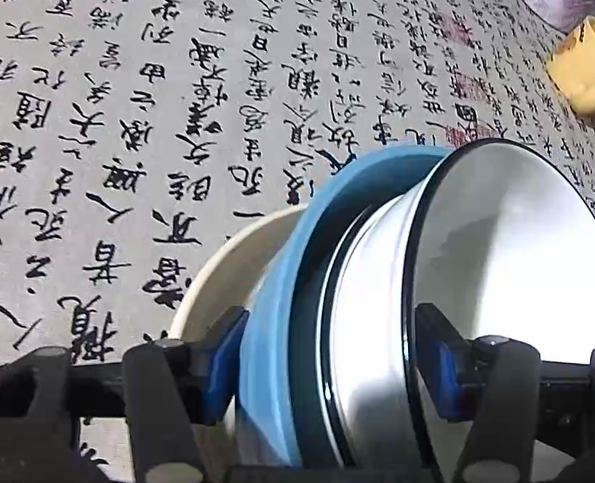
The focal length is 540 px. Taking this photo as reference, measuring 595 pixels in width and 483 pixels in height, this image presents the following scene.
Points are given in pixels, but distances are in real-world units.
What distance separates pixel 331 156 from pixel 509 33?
1.256ft

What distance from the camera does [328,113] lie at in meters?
0.355

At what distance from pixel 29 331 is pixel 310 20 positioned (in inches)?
12.47

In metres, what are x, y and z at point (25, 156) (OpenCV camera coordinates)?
(-0.136, -0.039, 0.244)

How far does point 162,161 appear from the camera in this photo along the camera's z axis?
0.916 feet

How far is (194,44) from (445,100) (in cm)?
21.3

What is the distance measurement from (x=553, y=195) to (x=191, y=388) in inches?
5.09

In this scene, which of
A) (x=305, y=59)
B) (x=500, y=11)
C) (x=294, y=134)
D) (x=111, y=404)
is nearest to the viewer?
(x=111, y=404)

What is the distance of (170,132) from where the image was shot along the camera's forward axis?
0.291 metres

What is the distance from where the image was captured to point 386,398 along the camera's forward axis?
10.8 centimetres

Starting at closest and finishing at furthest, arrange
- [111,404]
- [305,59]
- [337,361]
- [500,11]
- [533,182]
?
[111,404] < [337,361] < [533,182] < [305,59] < [500,11]

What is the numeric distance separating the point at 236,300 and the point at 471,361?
0.131 metres

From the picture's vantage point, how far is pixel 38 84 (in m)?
0.266

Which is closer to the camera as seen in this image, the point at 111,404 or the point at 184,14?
the point at 111,404

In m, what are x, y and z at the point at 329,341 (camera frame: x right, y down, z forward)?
(0.007, 0.023, 0.124)

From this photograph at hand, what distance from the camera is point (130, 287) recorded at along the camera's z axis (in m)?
0.237

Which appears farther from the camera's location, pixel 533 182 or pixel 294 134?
pixel 294 134

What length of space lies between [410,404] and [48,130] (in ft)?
0.763

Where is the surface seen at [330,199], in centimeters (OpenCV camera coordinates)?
(0.9, -1.1, 14.5)

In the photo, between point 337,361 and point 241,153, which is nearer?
point 337,361

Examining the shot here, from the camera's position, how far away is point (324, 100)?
14.24 inches

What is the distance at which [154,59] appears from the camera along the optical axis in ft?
1.027

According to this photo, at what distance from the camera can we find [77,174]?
0.828 feet
